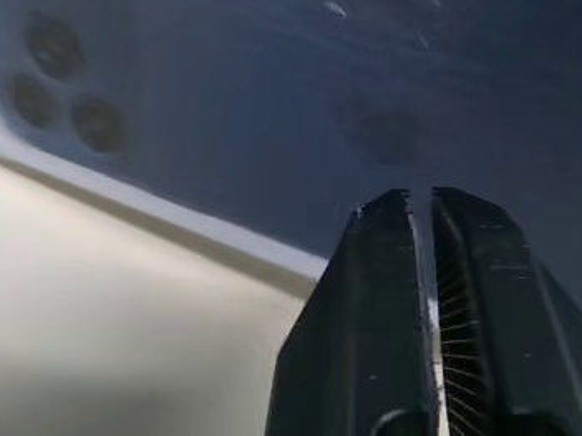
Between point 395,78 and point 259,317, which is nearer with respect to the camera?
point 395,78

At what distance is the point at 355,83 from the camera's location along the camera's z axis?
4.94 inches

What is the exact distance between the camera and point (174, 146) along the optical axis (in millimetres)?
162

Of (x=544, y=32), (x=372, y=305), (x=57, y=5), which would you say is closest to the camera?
(x=372, y=305)

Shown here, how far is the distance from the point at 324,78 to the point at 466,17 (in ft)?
0.104

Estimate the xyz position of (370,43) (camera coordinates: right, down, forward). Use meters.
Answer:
(0.015, -0.033, 0.119)

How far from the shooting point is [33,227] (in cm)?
18.7

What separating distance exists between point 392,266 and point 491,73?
56mm

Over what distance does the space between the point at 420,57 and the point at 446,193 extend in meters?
0.038

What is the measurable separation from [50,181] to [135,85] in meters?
0.061

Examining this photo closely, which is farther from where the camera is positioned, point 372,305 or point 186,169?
point 186,169

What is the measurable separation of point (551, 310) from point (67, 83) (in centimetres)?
13.5

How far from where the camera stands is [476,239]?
7.4 centimetres

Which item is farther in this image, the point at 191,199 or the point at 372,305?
the point at 191,199

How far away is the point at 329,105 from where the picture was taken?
13.1cm

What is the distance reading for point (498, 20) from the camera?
0.106m

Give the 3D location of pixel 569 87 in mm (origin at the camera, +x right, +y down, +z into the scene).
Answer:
(48, -22, 106)

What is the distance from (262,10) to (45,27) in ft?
0.196

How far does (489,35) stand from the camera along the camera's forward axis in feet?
0.353

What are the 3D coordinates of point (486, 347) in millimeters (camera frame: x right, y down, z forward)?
(19, 12, 63)

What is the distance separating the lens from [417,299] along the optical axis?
67 mm

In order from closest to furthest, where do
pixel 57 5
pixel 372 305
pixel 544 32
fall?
pixel 372 305 < pixel 544 32 < pixel 57 5

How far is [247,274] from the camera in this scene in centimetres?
18.3
